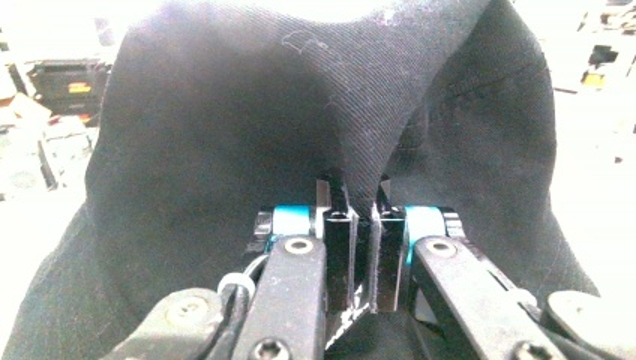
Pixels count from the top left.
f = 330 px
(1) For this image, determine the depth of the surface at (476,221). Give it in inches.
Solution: Approx. 6.0 inches.
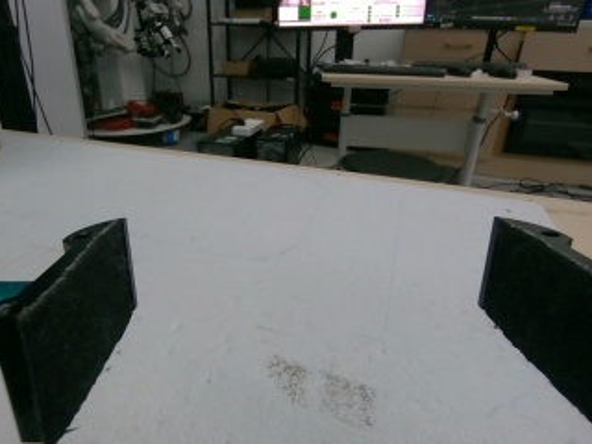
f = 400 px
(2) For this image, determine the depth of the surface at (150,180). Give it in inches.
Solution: Approx. 16.3 inches.
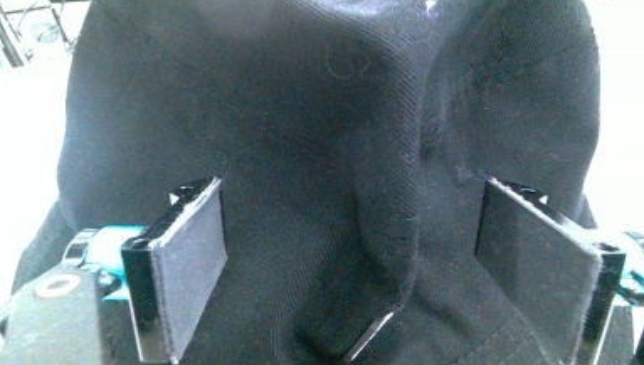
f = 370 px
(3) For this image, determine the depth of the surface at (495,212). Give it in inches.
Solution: Approx. 3.7 inches.
